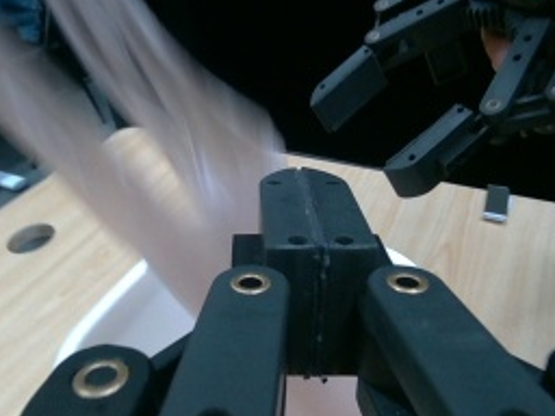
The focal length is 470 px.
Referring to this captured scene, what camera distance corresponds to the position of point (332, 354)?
8.8 cm

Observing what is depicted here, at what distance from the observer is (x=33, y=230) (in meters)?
0.505

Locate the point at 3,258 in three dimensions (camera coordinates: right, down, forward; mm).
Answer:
(-280, 52, 470)

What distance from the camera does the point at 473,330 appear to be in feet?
0.212

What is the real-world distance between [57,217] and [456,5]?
0.460m

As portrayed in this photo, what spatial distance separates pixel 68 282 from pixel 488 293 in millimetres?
373

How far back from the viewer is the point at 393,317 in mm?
68

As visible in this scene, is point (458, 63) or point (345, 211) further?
point (458, 63)

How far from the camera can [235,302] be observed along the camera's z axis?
7.0 cm

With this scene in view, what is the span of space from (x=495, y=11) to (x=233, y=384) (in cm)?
21.7

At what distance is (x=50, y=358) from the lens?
366mm

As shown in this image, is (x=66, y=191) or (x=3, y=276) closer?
(x=3, y=276)

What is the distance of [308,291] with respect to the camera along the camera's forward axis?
0.086m

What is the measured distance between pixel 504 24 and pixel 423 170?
0.279ft

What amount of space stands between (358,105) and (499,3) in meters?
0.076

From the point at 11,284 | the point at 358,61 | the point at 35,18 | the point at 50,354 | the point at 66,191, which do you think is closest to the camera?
the point at 358,61

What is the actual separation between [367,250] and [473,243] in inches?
15.47

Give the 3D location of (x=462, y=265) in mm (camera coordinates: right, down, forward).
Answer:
(162, 50, 418)

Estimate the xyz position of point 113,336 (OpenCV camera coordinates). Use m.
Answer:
(-0.071, 0.056, 0.202)

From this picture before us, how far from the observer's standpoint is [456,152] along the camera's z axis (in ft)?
0.621

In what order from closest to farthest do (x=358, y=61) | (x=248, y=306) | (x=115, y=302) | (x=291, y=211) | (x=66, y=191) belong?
(x=248, y=306)
(x=291, y=211)
(x=115, y=302)
(x=358, y=61)
(x=66, y=191)

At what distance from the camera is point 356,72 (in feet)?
0.760

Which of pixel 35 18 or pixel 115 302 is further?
pixel 35 18
